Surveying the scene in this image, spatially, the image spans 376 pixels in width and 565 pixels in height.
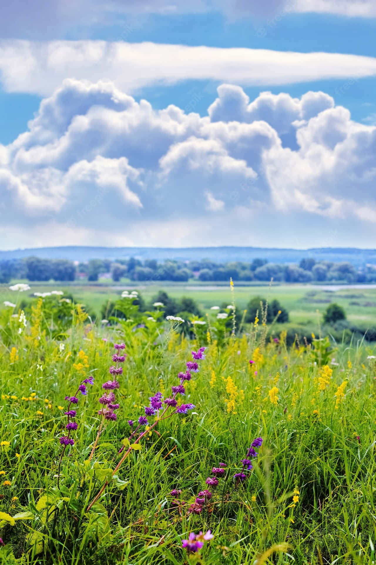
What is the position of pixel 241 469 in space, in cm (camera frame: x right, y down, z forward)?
(28, 99, 223)

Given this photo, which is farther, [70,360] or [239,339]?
[239,339]

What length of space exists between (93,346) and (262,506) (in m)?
2.72

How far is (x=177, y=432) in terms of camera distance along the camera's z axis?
8.82 ft

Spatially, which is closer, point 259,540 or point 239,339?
point 259,540

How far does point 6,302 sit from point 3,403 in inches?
123

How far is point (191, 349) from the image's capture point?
16.0 ft

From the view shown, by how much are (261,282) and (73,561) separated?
6.51 metres

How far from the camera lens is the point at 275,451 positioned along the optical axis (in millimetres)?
2426

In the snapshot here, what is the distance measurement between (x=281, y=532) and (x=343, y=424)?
1.07 meters

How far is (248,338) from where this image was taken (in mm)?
6539

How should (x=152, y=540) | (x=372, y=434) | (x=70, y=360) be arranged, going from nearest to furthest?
(x=152, y=540)
(x=372, y=434)
(x=70, y=360)

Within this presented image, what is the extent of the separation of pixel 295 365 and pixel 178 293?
25.3 feet

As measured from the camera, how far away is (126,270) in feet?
62.5

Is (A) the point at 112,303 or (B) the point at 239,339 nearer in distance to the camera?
(B) the point at 239,339

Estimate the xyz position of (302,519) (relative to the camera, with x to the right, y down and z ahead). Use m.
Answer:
(0.57, 1.19, 2.11)

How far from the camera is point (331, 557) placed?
6.19 feet

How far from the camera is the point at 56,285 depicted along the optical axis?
8.52 metres

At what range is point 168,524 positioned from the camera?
191 cm

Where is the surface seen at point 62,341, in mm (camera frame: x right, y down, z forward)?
(-1443, 674, 4828)

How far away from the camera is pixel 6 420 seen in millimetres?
2816

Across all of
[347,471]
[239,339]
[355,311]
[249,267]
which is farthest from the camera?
[249,267]

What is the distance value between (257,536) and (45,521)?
916 mm
